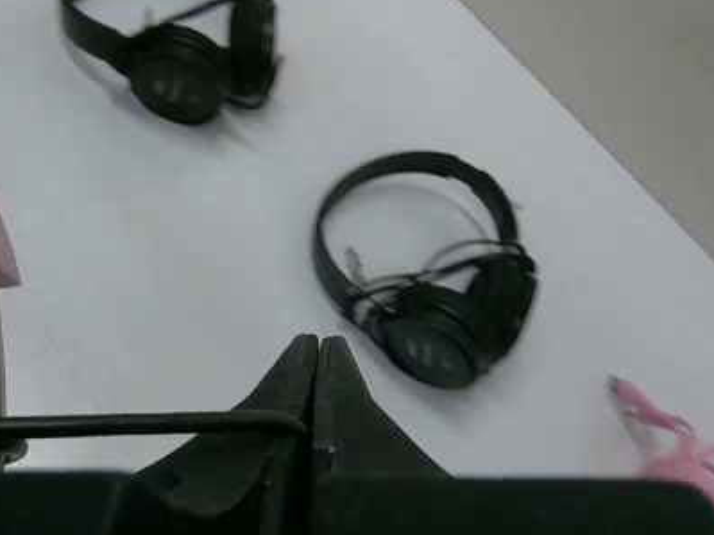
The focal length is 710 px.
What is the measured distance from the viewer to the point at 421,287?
0.427 meters

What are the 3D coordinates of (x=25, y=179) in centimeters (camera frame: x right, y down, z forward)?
(-20.5, -5.4, 42.9)

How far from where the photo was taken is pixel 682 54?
56.8cm

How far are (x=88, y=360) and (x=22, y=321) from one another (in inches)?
1.67

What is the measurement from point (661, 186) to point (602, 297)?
5.89 inches

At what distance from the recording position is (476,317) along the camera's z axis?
1.351 feet

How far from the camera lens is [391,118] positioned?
572 millimetres

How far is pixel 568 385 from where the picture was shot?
50.1 cm

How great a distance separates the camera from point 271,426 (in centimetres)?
9.2

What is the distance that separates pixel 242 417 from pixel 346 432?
1.4 centimetres

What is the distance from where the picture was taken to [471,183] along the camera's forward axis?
0.524 meters

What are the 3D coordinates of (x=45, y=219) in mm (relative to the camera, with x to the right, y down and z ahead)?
(-189, -29, 421)

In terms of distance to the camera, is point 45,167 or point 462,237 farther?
point 462,237

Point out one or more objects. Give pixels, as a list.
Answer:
- cable [27,428]

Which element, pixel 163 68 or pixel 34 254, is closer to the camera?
pixel 34 254

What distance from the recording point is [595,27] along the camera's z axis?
0.611 metres

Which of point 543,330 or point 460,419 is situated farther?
point 543,330

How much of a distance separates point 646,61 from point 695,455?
33.4 centimetres
